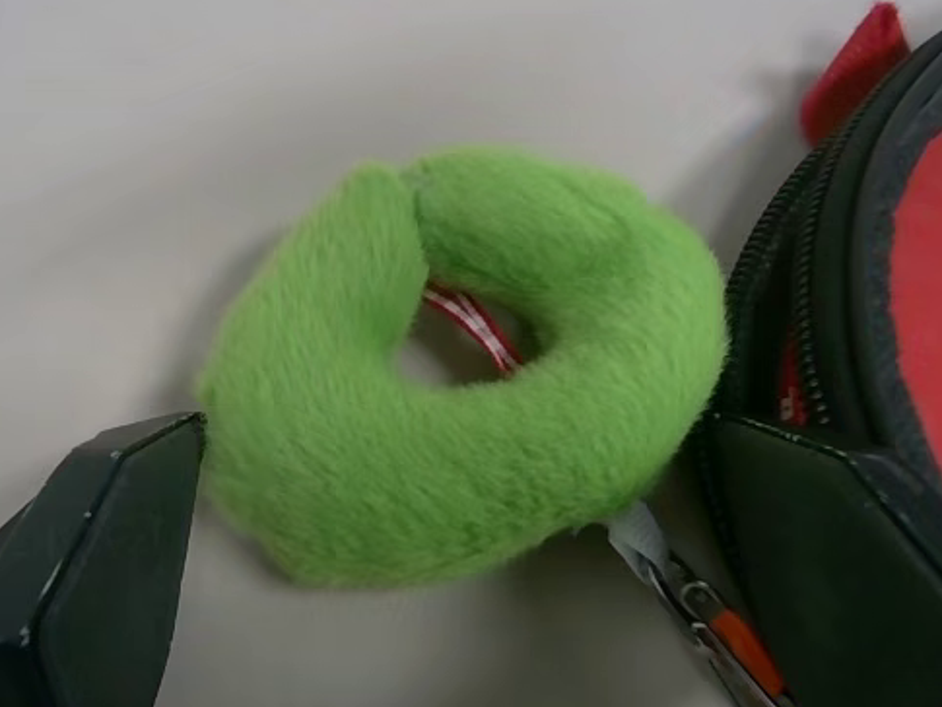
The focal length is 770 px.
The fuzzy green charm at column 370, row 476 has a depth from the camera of 3 inches.
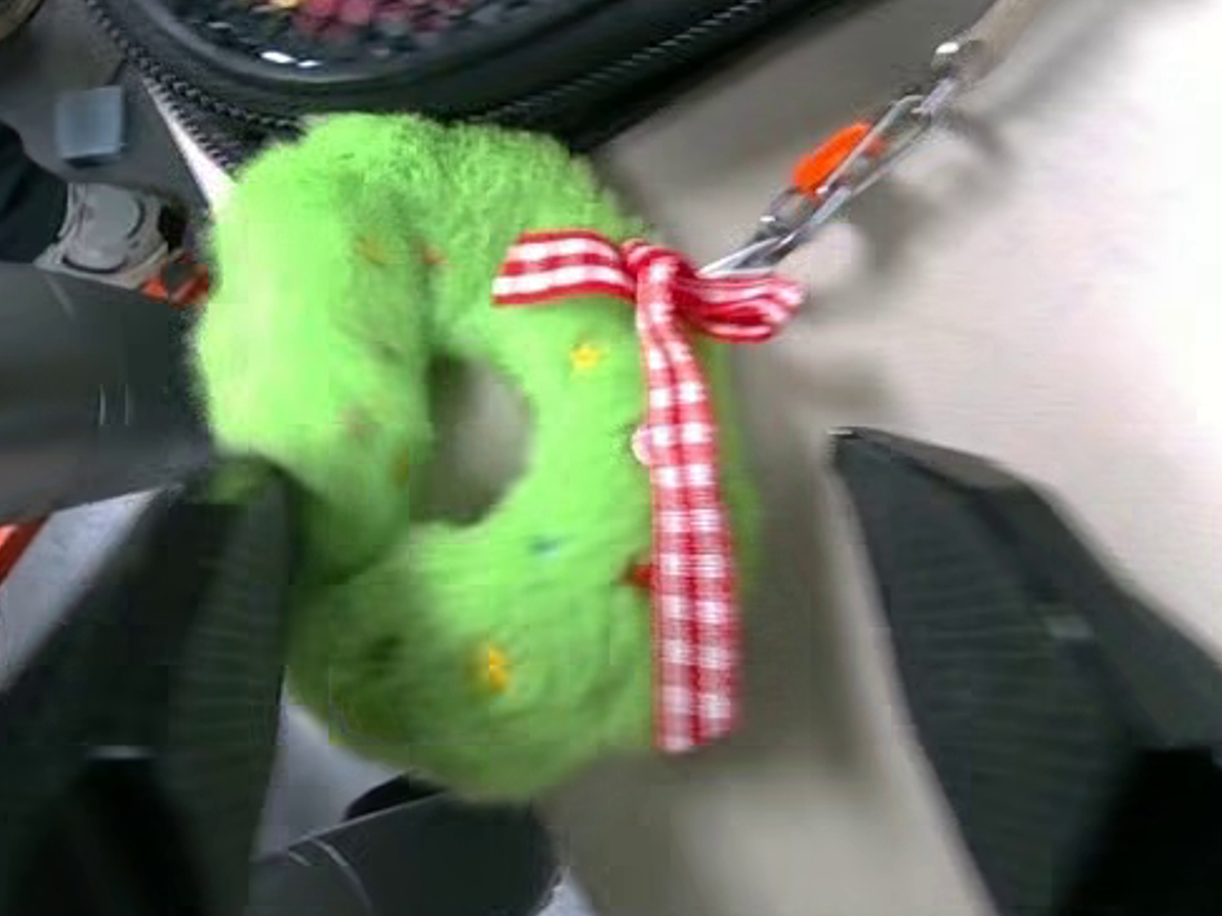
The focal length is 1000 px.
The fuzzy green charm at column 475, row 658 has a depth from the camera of 4 inches.
